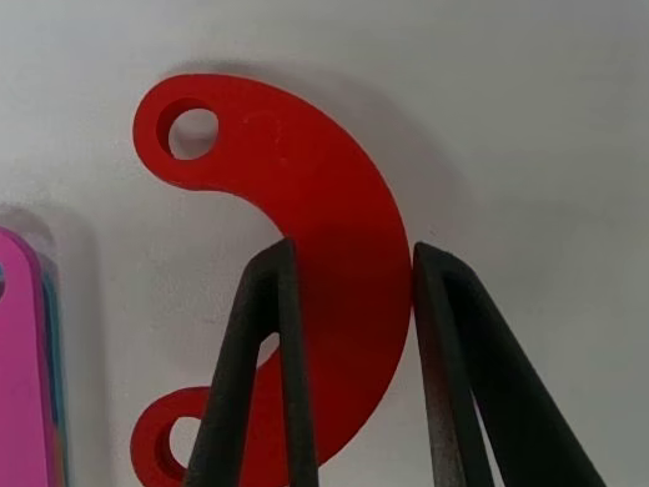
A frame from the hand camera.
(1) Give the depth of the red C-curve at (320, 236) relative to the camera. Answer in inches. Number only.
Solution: 5
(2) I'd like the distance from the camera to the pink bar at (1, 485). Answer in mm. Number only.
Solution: 134
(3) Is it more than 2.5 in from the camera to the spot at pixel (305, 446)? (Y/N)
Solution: Y
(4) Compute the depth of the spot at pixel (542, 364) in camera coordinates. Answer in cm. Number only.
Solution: 14
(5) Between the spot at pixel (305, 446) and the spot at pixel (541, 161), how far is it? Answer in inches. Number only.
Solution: 3
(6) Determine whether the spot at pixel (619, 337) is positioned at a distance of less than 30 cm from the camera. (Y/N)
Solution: Y
